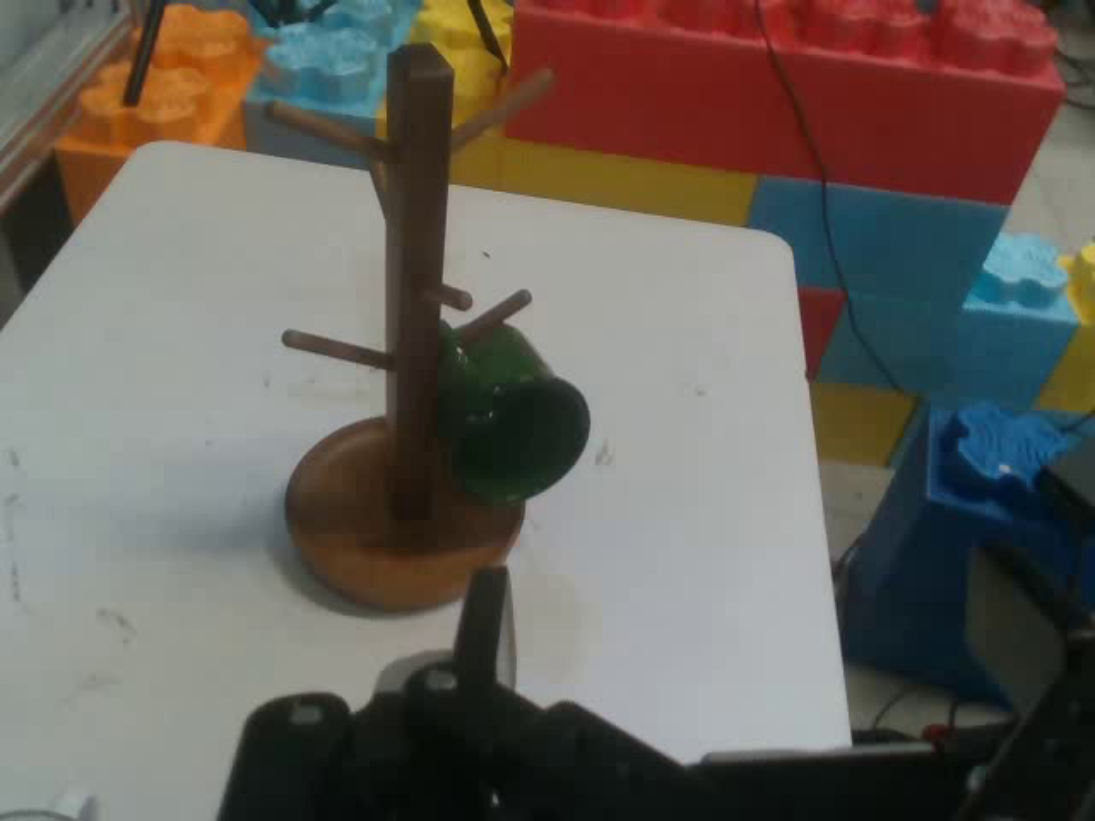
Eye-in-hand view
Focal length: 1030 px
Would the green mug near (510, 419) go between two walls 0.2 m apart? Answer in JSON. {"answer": true}
